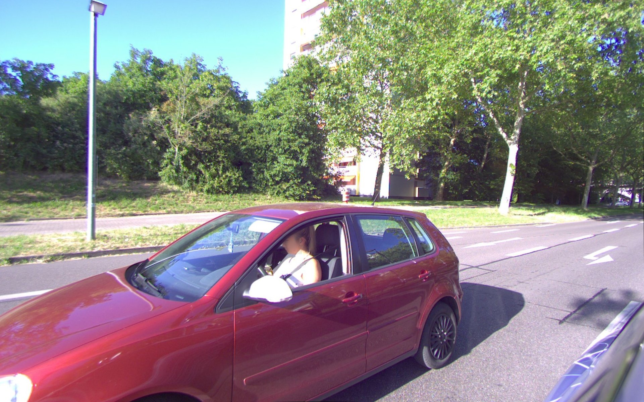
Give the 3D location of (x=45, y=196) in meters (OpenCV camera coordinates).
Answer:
(-12.33, -0.01, 15.08)

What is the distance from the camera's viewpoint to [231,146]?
21595 millimetres

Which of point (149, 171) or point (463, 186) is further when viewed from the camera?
point (463, 186)

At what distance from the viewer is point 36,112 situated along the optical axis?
16842 mm

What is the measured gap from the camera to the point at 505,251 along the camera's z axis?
9.70 m

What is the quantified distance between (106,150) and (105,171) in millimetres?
1135

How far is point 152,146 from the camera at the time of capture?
771 inches

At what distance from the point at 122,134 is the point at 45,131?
3.62 meters

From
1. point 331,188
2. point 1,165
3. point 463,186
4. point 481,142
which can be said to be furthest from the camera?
point 481,142

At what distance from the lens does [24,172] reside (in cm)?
1695

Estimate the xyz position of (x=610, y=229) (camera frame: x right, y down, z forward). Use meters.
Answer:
(14.98, 1.58, 17.03)

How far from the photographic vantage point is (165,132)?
62.7 ft

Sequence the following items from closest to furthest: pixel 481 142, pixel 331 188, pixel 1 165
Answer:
1. pixel 1 165
2. pixel 331 188
3. pixel 481 142

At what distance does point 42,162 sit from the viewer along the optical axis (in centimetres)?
1741

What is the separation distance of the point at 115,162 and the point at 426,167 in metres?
36.1

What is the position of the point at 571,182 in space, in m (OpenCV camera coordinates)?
(41.46, -2.25, 54.40)

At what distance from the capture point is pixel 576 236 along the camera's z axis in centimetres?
1369

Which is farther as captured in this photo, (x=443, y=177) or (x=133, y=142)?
(x=443, y=177)

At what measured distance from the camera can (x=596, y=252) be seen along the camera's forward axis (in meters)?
9.52

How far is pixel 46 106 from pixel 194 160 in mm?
10127

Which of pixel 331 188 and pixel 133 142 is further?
pixel 331 188

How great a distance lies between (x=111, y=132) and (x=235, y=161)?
7.16m

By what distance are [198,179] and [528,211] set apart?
24.4 metres
